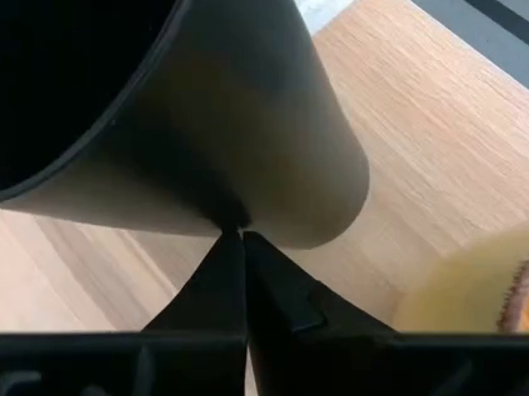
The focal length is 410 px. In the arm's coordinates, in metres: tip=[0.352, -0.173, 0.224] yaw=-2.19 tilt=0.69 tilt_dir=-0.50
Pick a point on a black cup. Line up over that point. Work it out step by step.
Black cup: at (131, 111)
Where the gripper would land: (248, 291)
Error right in the image ≈ -0.017 m
Error up in the image ≈ 0.011 m
Image right, in the arm's axes = (cos(yaw), sin(yaw)) = (cos(-2.19), sin(-2.19)) = (-0.580, -0.814)
Image up, in the arm's axes = (-sin(yaw), cos(yaw)) = (0.814, -0.580)
Move = error right · image right + error up · image up = -0.017 · (-0.580, -0.814) + 0.011 · (0.814, -0.580) = (0.019, 0.007) m
New position = tip + move = (0.352, -0.173) + (0.019, 0.007) = (0.371, -0.166) m
Length of the move = √(0.019² + 0.007²) = 0.02025 m
Lined up already (within 0.02 m)? 0.02025 ≥ 0.02, so no
